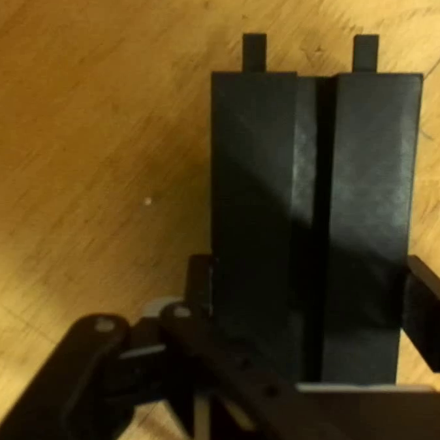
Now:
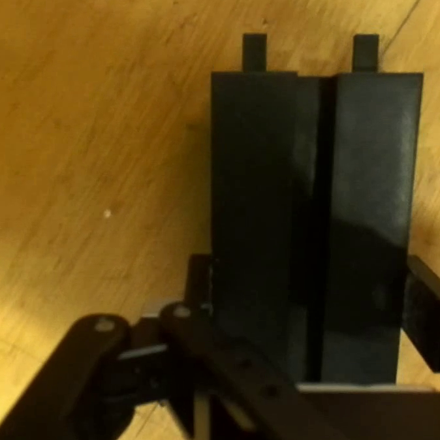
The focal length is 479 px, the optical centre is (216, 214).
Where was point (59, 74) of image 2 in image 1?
[125, 62]
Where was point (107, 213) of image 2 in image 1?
[148, 200]
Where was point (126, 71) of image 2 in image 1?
[189, 70]
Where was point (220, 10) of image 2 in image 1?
[282, 33]
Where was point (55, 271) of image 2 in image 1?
[86, 251]
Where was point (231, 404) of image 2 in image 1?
on the gripper
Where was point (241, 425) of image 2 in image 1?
on the gripper
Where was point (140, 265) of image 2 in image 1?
[170, 254]
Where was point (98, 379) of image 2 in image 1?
on the gripper
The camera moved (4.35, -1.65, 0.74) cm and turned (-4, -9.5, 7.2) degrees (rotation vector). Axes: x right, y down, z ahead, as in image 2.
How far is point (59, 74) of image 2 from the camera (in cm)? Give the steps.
In image 1: (125, 62)
Lens distortion: small
Without the rotation = (125, 62) rotated by (4, 9.5, -7.2) degrees = (184, 36)
Parallax in x = 184 − 59 = 125 px
Pixels from centre = 184 − 216 = -32 px
Depth = (focal length × move right − pixels from centre × move ahead) ÷ parallax = (479 × 4.35 − (-32) × 0.74) ÷ 125 = (2083.65 − (-23.68)) ÷ 125 = 2107.33 ÷ 125 = 16.9 cm
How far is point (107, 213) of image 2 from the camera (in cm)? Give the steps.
In image 1: (148, 200)
Lens distortion: small
Without the rotation = (148, 200) rotated by (4, 9.5, -7.2) degrees = (224, 170)
Parallax in x = 224 − 107 = 117 px
Pixels from centre = 224 − 216 = 8 px
Depth = (focal length × move right − pixels from centre × move ahead) ÷ parallax = (479 × 4.35 − 8 × 0.74) ÷ 117 = (2083.65 − 5.92) ÷ 117 = 2077.73 ÷ 117 = 17.8 cm
